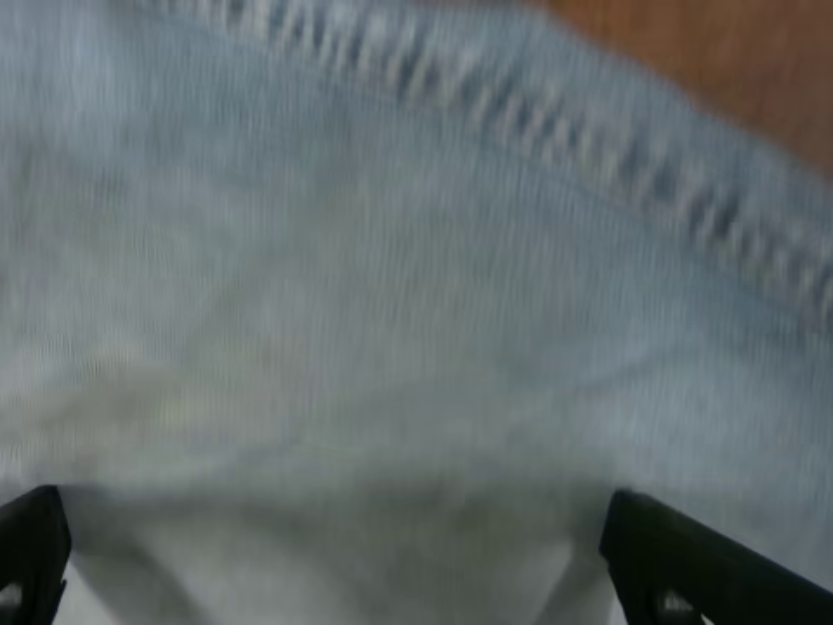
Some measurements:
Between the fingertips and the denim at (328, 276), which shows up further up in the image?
The denim at (328, 276)
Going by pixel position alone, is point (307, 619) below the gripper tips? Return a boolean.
True
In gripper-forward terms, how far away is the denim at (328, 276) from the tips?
1.0in
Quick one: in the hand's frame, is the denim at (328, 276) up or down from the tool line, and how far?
Up 1.3in
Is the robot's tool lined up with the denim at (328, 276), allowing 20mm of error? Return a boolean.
False
